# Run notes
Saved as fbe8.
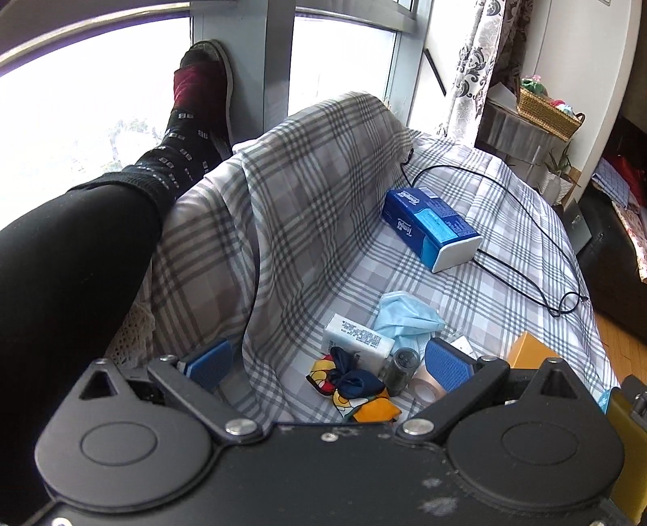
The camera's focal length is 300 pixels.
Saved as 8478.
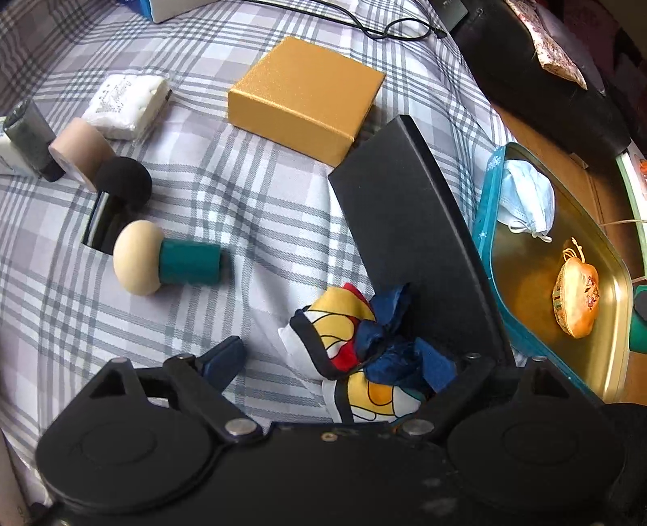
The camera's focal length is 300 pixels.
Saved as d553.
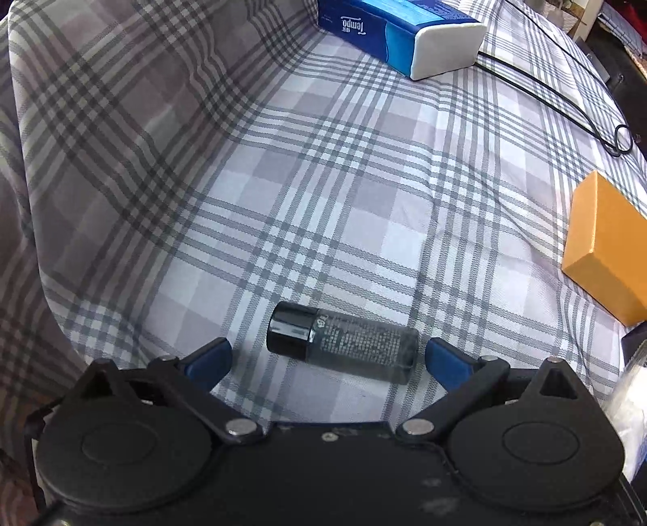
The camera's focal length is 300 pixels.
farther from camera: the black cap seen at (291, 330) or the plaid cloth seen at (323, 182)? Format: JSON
{"value": "plaid cloth"}
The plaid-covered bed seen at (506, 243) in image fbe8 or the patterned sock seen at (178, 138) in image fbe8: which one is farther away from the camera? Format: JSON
{"value": "plaid-covered bed"}
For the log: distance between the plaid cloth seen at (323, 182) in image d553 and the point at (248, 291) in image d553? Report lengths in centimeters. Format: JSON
{"value_cm": 8.5}
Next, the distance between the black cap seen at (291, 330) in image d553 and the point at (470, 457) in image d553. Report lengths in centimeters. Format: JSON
{"value_cm": 10.2}
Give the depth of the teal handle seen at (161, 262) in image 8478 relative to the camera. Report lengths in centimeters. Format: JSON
{"value_cm": 13.2}
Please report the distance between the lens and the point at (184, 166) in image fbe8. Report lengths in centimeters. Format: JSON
{"value_cm": 30.2}
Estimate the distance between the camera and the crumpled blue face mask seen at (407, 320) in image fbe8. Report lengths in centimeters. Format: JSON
{"value_cm": 35.8}
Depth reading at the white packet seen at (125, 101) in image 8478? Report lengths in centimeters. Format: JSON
{"value_cm": 14.6}
